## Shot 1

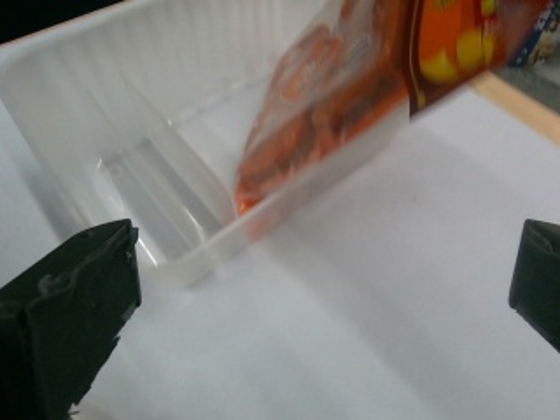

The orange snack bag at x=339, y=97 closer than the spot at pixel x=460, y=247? Yes.
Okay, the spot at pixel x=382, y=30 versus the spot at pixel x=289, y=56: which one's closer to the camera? spot at pixel x=382, y=30
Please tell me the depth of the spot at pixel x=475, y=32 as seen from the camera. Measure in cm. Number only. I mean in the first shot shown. 12.4
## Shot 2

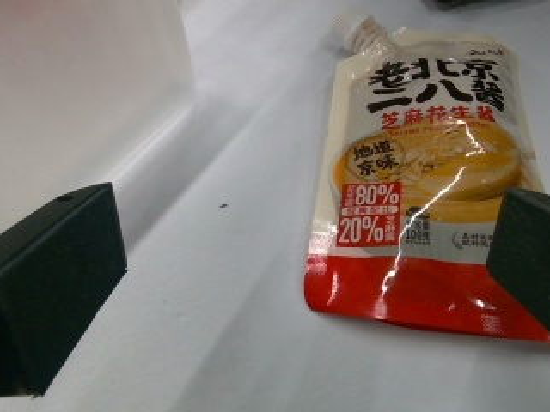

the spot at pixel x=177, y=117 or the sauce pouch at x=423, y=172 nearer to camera sauce pouch at x=423, y=172
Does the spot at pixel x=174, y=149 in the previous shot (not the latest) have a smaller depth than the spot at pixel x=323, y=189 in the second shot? No.
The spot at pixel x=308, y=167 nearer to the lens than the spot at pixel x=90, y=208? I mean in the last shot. No.
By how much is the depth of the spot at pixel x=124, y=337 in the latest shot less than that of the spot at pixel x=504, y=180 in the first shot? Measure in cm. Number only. 14.0
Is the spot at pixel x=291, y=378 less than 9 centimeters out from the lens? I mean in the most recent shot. No.
